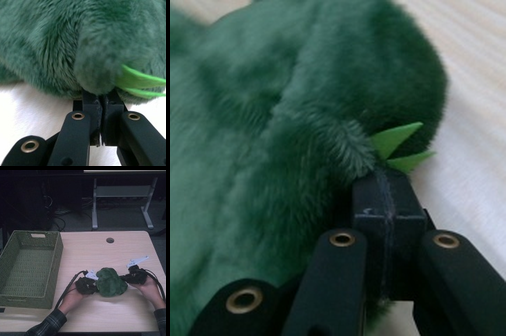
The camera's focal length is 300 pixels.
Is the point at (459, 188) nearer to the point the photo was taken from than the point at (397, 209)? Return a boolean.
false
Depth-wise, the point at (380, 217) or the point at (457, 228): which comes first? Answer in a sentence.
Of the point at (380, 217) and the point at (457, 228), nearest the camera position is the point at (380, 217).
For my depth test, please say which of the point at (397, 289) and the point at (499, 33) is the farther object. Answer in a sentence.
Between the point at (397, 289) and the point at (499, 33), the greater distance from the camera belongs to the point at (499, 33).
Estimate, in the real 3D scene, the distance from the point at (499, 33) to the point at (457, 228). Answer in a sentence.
The 3D distance between the point at (499, 33) and the point at (457, 228) comes to 11.2 centimetres.
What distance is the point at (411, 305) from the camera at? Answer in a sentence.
The depth of the point at (411, 305) is 9.6 centimetres.
